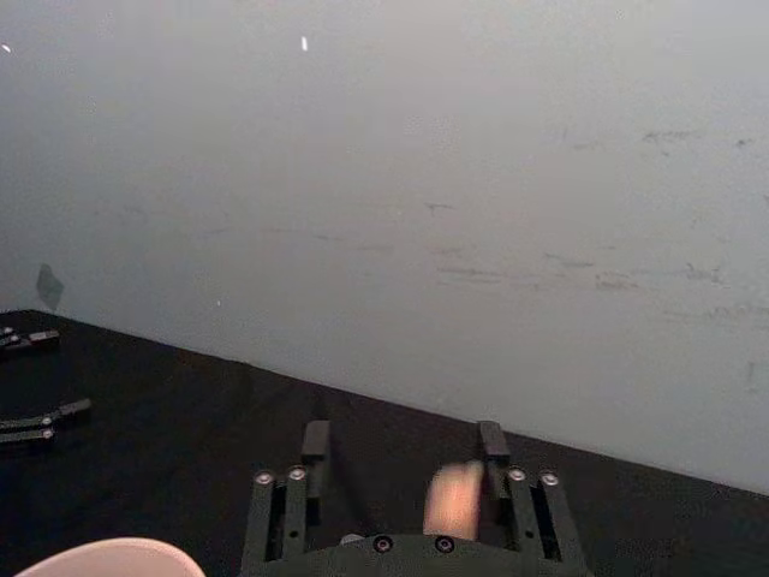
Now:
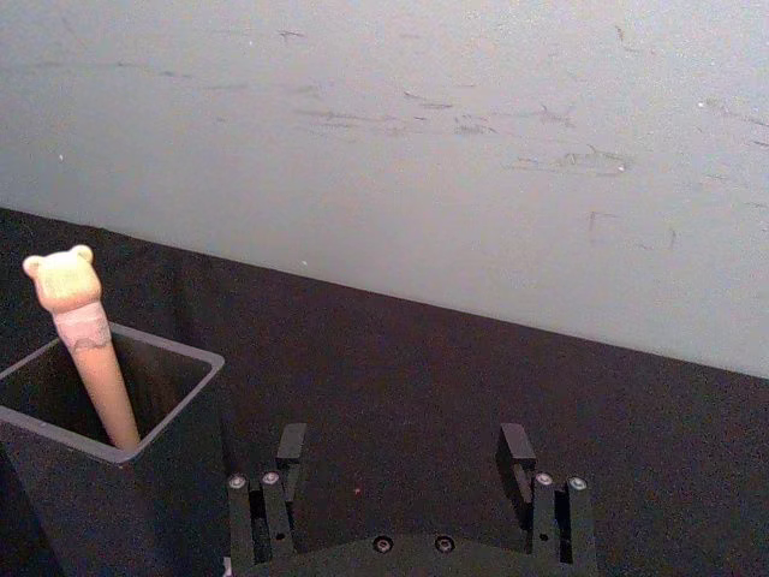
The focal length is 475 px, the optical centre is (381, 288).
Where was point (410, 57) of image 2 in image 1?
[550, 223]
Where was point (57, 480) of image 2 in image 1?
out of view
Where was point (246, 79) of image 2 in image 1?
[393, 242]
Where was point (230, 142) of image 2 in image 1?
[374, 294]
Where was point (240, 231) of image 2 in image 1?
[379, 370]
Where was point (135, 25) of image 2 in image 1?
[296, 201]
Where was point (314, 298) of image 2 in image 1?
[457, 442]
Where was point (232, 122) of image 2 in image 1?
[377, 277]
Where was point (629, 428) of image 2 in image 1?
out of view
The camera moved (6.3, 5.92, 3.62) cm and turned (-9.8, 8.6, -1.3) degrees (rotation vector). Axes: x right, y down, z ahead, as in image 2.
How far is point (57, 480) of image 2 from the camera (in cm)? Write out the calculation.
In image 1: out of view, so can't triangulate
Depth by eye ≈ 15.5 cm
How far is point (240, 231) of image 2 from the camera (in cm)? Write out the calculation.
In image 1: (379, 370)
Lens distortion: small
With the camera's turn undone = (379, 370) rotated by (9.8, -8.6, 1.3) degrees = (307, 287)
Parallax in x = 307 - 240 = 67 px
Pixels from centre = 307 - 381 = -74 px
Depth = (focal length * move right - pixels from centre * move ahead) / parallax = (475 * 6.3 - (-74) * 3.62) / 67 = (2992.5 - (-267.88)) / 67 = 3260.38 / 67 = 48.7 cm
